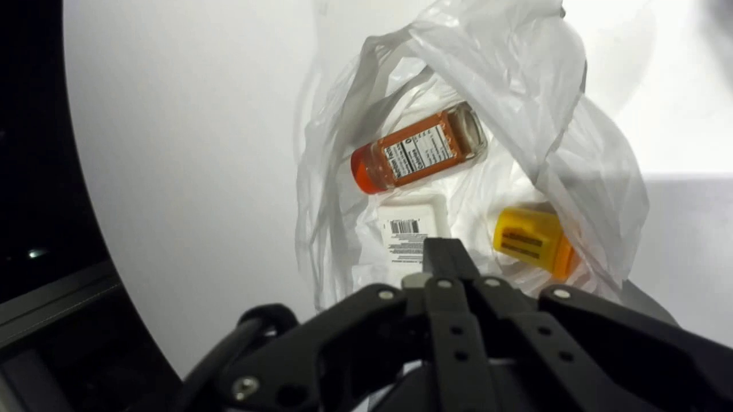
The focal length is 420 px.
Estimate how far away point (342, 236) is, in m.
0.41
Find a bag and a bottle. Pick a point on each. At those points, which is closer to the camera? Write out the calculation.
Bag: at (489, 53), depth ~ 25.5 cm
Bottle: at (438, 142), depth ~ 32.0 cm
Compare the depths: 25.5 < 32.0
Closer to the camera: bag
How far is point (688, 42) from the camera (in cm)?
26.7
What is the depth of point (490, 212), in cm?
35.4
